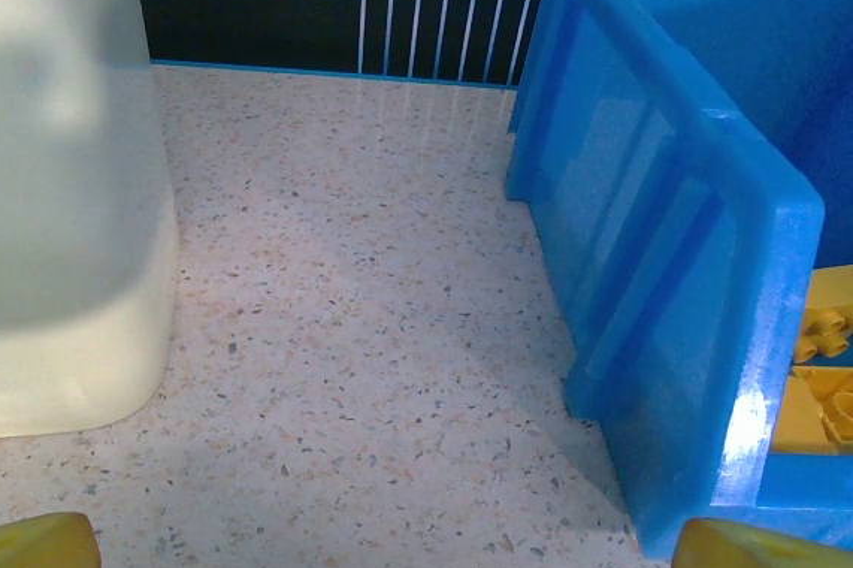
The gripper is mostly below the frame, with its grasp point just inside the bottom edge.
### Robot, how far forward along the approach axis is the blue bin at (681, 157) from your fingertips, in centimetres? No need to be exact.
8

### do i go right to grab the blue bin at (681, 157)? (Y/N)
Y

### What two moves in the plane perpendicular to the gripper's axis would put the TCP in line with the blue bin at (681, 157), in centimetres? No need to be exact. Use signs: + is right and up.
(7, 5)

